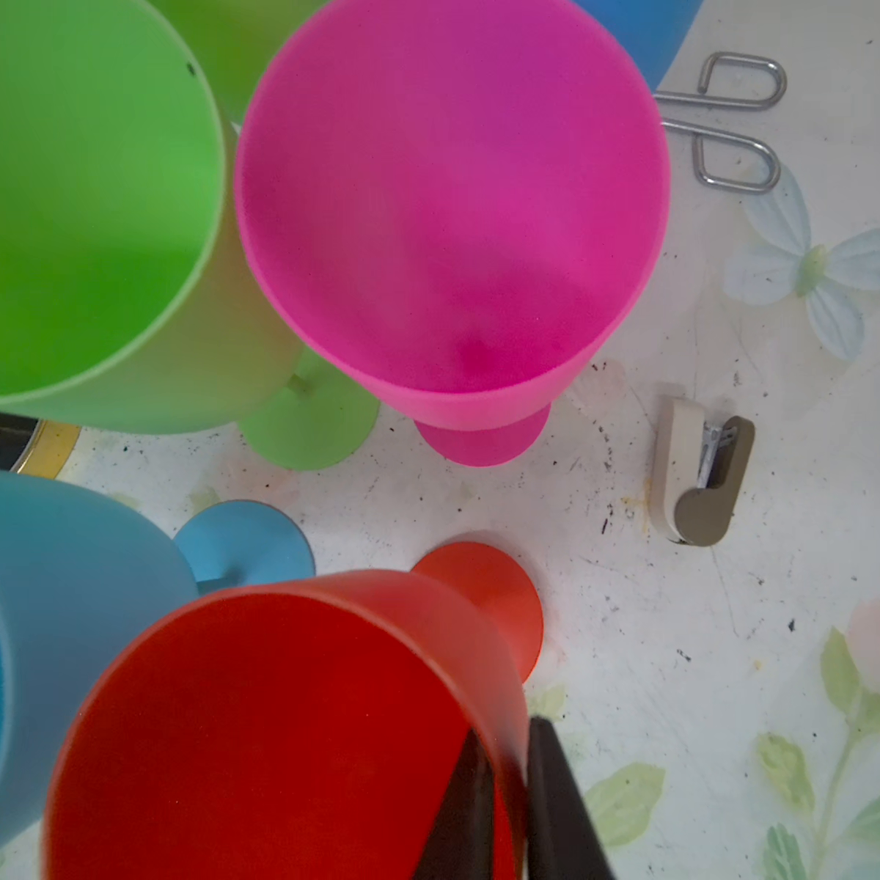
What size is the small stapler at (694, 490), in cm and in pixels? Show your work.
Physical size ~ 5.7 cm
Edge pixels: (684, 543), (708, 423)
Apparent size = sqrt((708 - 684)**2 + (543 - 423)**2) = 122 px
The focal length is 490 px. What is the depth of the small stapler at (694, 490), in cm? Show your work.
Distance from the camera = focal length * physical size / apparent size = 490 * 5.7 / 122 = 22.9 cm
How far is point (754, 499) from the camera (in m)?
0.262
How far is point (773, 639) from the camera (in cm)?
25.6
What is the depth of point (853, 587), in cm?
26.0
